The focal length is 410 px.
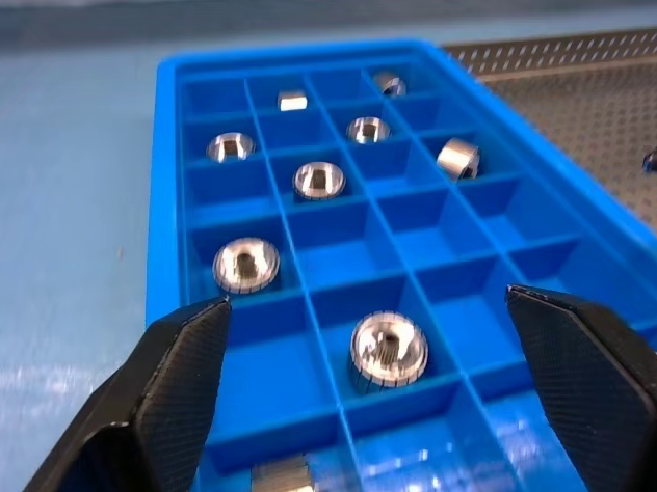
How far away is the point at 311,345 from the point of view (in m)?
0.191

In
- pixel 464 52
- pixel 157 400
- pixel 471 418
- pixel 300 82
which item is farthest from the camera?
pixel 464 52

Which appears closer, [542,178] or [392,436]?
[392,436]

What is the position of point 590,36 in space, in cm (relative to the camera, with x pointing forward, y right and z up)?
(46.9, 30.3, 24.3)

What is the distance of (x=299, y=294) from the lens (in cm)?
18.5

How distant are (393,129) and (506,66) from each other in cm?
27.1

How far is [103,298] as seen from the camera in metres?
0.221

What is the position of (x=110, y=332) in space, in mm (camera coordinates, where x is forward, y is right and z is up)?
(207, -111, -44)

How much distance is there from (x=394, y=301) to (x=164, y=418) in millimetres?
153

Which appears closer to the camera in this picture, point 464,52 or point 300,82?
point 300,82

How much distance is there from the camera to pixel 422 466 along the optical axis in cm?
16.3

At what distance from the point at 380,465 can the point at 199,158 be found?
21.9 centimetres

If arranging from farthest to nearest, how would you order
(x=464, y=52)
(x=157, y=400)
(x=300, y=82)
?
(x=464, y=52)
(x=300, y=82)
(x=157, y=400)

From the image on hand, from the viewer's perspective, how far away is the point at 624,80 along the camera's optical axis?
461 mm

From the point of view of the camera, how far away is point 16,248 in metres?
0.239

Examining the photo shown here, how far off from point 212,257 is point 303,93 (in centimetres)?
15.4

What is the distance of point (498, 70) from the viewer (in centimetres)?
47.1

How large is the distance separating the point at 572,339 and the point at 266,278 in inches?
5.69

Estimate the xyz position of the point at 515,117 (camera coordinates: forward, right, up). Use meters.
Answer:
(0.256, 0.117, 0.081)

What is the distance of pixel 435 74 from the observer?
32.2 centimetres

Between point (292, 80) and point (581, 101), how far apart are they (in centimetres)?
31.7

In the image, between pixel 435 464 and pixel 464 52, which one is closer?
pixel 435 464

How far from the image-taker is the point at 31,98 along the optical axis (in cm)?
34.9
